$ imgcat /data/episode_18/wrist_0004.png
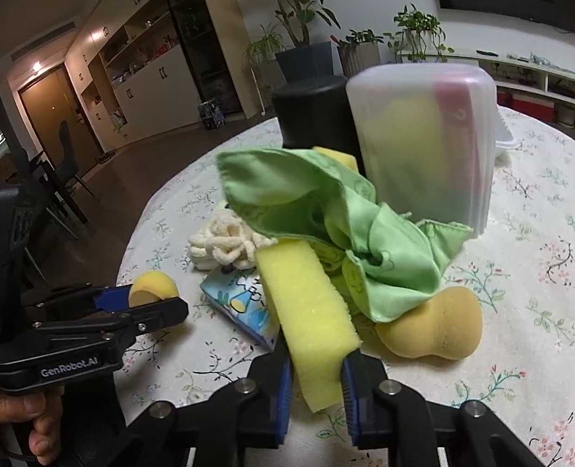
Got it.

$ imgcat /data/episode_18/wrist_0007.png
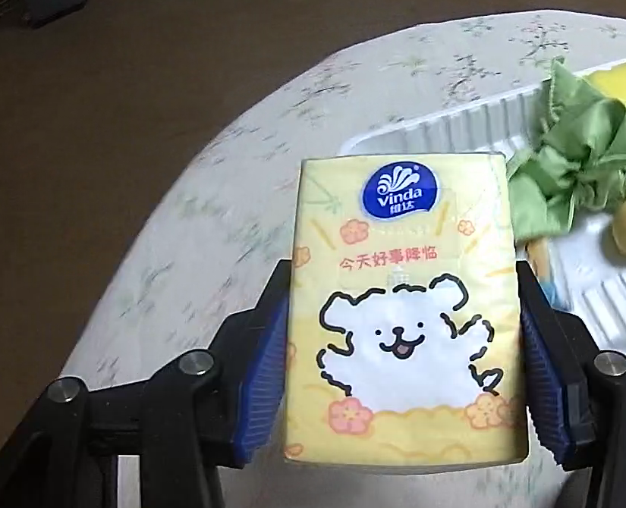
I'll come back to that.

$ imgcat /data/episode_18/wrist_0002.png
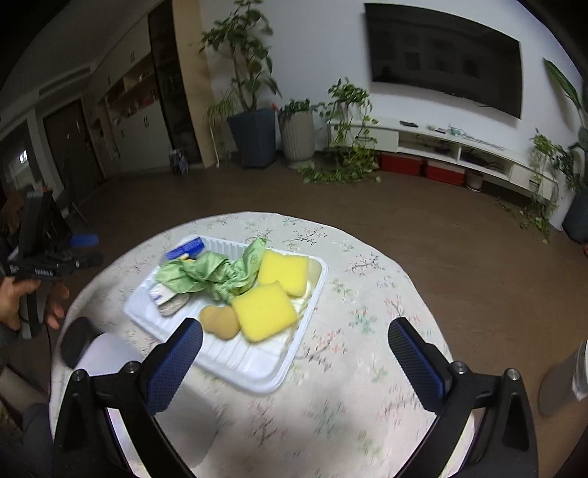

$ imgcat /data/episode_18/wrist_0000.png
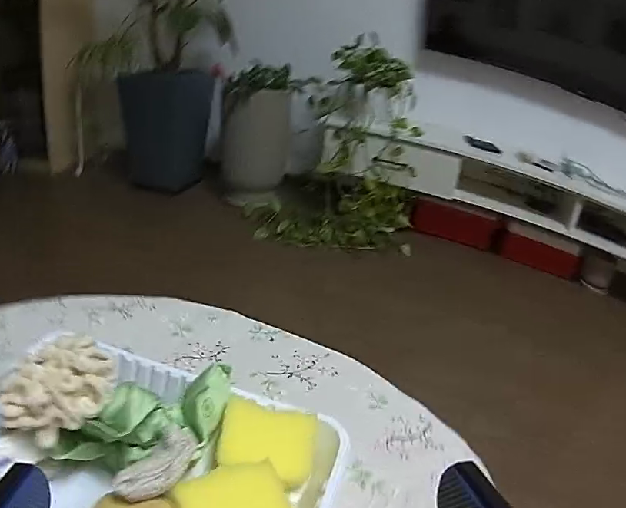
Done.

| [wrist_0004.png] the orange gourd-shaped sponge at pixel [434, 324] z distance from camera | 0.12 meters |
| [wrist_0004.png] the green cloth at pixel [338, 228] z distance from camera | 0.11 meters |
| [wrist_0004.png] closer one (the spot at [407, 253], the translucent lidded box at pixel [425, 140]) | The spot at [407, 253] |
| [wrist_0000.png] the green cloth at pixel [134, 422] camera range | 0.25 meters |
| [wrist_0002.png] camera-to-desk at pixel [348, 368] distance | 0.22 meters |
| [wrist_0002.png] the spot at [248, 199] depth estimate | 1.52 meters |
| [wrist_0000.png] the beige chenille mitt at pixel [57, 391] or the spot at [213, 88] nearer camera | The beige chenille mitt at pixel [57, 391] |
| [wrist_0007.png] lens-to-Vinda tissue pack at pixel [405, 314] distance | 0.10 meters |
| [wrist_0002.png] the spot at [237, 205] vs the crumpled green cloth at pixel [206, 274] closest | The crumpled green cloth at pixel [206, 274] |
